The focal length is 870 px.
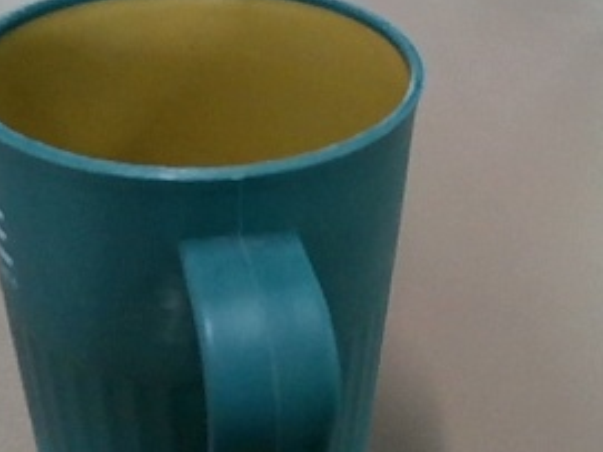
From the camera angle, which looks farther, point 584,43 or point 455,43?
point 584,43

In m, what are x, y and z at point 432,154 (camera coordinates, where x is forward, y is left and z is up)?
(0.386, -0.059, 0.032)

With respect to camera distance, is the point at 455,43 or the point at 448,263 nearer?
the point at 448,263

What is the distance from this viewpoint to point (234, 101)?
18.4 centimetres

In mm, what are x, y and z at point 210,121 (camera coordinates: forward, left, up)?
(185, 19, 22)

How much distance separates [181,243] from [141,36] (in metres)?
0.068

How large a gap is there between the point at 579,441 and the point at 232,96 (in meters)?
0.135

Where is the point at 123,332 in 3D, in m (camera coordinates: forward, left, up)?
(0.129, 0.026, -0.016)

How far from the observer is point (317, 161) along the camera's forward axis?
12.2 cm

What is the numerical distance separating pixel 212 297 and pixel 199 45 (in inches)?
3.15

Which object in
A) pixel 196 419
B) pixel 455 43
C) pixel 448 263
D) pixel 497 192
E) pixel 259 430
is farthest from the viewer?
pixel 455 43

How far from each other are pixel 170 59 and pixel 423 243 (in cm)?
16.0

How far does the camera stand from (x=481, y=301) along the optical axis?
28.8cm

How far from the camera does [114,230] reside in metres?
0.121

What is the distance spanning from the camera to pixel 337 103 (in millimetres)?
175

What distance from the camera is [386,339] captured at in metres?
0.259

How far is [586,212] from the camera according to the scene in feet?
1.195

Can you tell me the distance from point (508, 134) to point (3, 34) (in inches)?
12.58

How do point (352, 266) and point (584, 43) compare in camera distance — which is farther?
point (584, 43)

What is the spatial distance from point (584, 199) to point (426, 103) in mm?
105

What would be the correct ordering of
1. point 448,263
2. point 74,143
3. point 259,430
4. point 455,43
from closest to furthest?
point 259,430 → point 74,143 → point 448,263 → point 455,43

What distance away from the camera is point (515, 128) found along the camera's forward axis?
439mm

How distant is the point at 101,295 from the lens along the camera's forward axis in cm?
12.7
